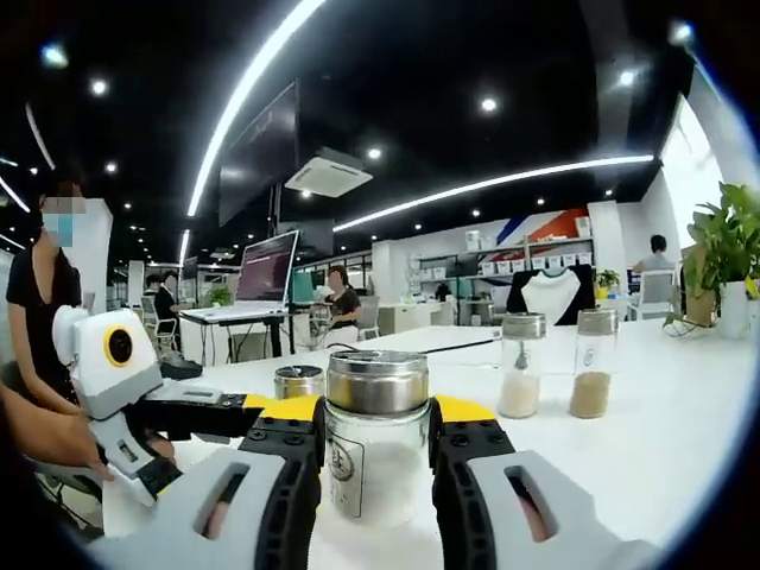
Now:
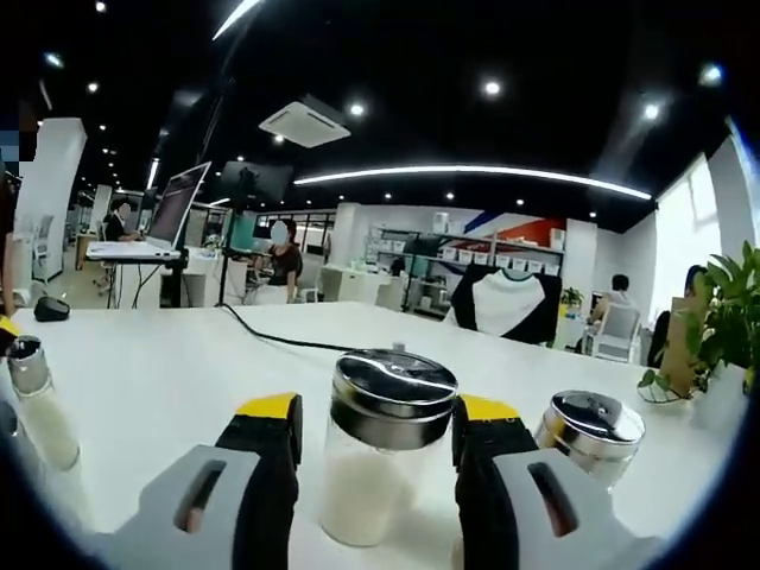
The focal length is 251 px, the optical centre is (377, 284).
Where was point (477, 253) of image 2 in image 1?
[514, 261]
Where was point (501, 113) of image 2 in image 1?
[502, 124]
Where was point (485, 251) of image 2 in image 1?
[520, 257]
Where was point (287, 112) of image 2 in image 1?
[310, 168]
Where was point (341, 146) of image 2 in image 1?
[366, 190]
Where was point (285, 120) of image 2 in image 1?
[309, 176]
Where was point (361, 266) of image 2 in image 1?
[410, 299]
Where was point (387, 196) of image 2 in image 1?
[417, 227]
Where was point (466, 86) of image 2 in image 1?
[465, 108]
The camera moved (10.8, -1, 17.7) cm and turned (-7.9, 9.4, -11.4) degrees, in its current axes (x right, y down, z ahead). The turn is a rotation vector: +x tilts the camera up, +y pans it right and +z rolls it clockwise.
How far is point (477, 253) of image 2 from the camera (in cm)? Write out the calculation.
In image 1: (514, 261)
Lens distortion: too large to triangulate
Estimated depth ≈ 457.9 cm
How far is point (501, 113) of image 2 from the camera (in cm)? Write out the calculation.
In image 1: (502, 124)
Lens distortion: too large to triangulate
Estimated depth ≈ 214.7 cm
